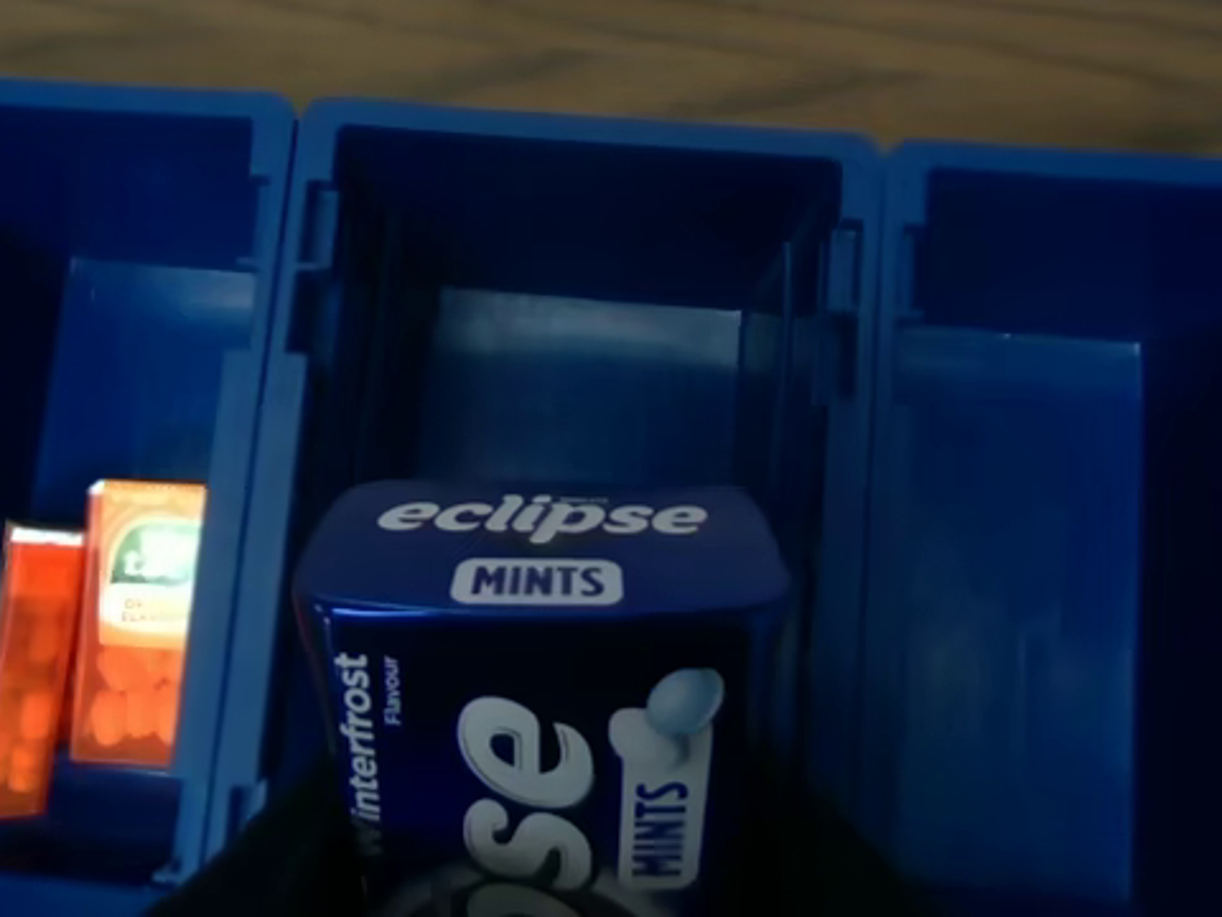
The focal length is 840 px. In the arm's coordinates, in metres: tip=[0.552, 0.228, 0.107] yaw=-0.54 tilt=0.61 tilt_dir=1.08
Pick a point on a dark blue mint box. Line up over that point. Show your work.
Dark blue mint box: at (533, 689)
Where the gripper would land: (571, 722)
Gap right in the picture ≈ -0.001 m
Gap up in the picture ≈ 0.010 m
Picture right, in the arm's axes = (cos(yaw), sin(yaw)) = (cos(-0.54), sin(-0.54)) = (0.858, -0.514)
Picture up, in the arm's axes = (-sin(yaw), cos(yaw)) = (0.514, 0.858)
Move = gap right · picture right + gap up · picture up = -0.001 · (0.858, -0.514) + 0.010 · (0.514, 0.858) = (0.004, 0.009) m
Goal = tip + move = (0.552, 0.228) + (0.004, 0.009) = (0.556, 0.237) m
Length of the move = √(0.004² + 0.009²) = 0.010 m
Lined up before moving (within 0.02 m)? 0.010 < 0.02, so yes
